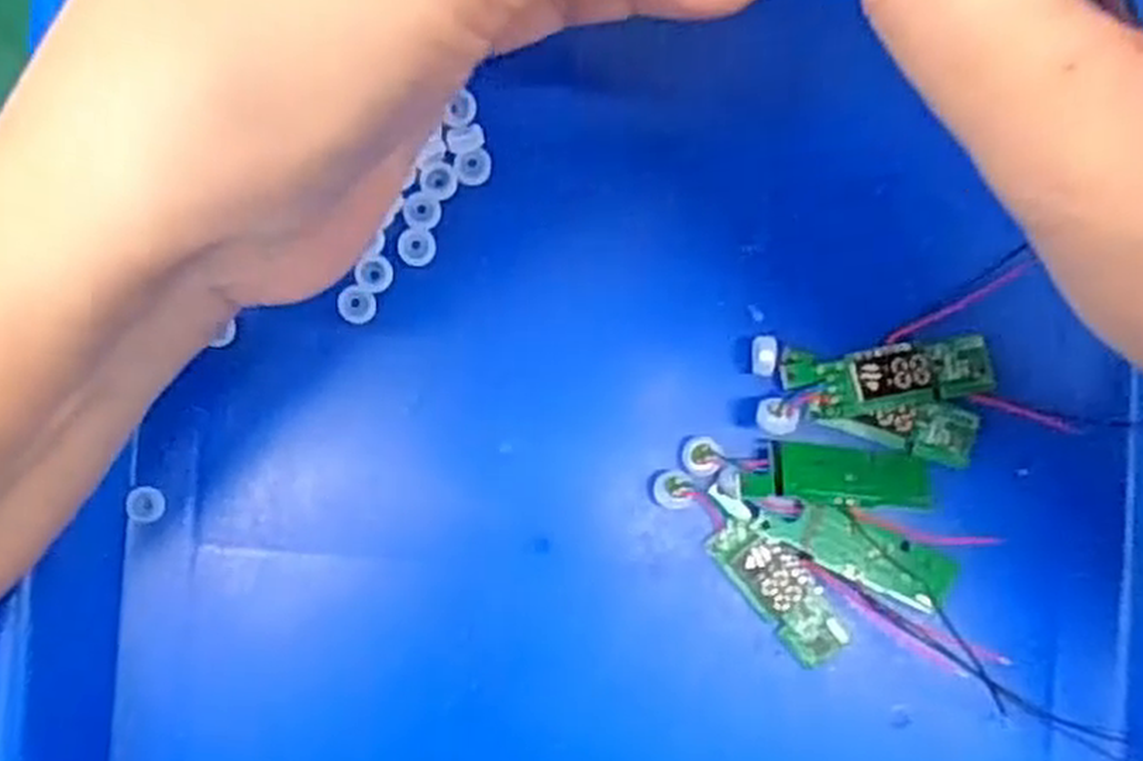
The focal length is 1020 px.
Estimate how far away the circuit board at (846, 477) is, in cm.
20.9
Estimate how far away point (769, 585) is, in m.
0.209
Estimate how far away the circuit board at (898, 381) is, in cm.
21.0
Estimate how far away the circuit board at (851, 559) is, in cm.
21.2
